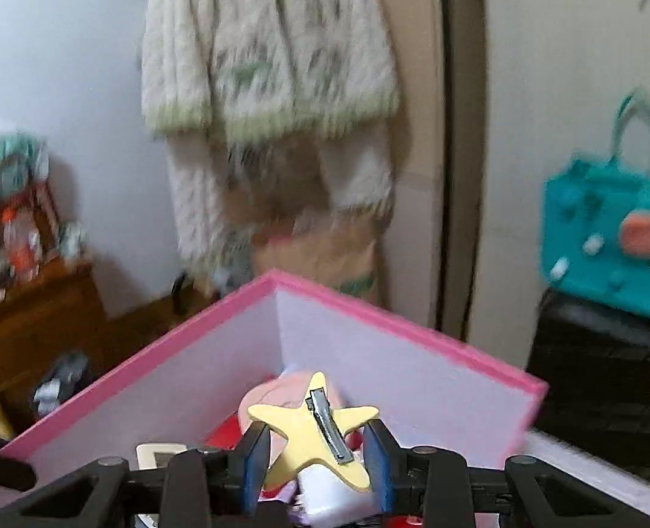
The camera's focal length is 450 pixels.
The spot at pixel (186, 405) and the spot at pixel (81, 263): which of them is farther from the lens?
Answer: The spot at pixel (81, 263) sits farther back.
Length of the straight line joining the spot at pixel (81, 263) and the spot at pixel (165, 122)?
Answer: I get 45.0 cm.
What's the z-distance of the spot at pixel (442, 517) from the camera?
Answer: Approximately 6.4 cm.
